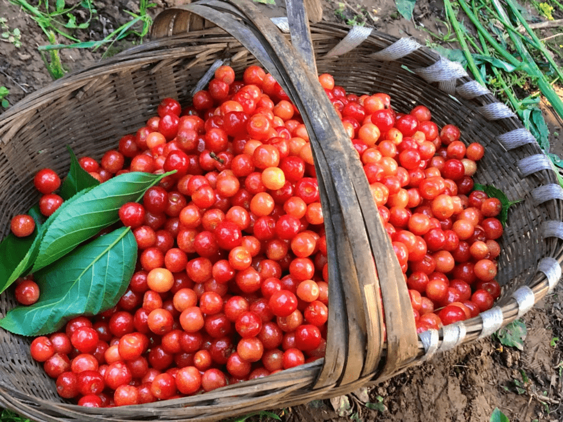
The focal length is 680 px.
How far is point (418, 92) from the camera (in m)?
0.51
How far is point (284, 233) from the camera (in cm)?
39.3
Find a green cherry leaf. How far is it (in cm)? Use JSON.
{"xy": [91, 214], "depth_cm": 40.1}
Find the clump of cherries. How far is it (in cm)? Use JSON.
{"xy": [262, 239], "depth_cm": 40.4}
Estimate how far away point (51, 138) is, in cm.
42.6
